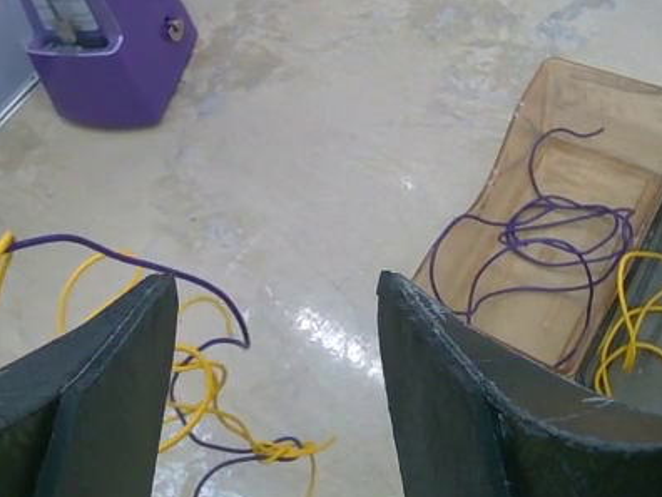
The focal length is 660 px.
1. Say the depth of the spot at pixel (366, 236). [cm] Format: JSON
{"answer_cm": 40.7}
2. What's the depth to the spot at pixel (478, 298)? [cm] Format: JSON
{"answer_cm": 36.8}
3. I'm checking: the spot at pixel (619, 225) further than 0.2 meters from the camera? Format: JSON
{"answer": true}
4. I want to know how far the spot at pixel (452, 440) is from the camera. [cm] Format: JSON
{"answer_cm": 8.9}
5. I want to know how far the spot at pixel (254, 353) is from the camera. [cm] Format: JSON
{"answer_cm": 38.6}
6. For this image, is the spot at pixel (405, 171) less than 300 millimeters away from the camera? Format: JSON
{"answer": false}
